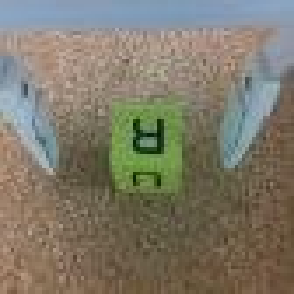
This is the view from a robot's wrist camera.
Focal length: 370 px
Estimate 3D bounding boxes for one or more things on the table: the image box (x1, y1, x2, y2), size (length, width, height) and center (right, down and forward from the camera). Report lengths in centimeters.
1. green letter cube: [108, 105, 182, 192], [3.4, 3.3, 4.3], [0.0, 0.3, 19.5] cm

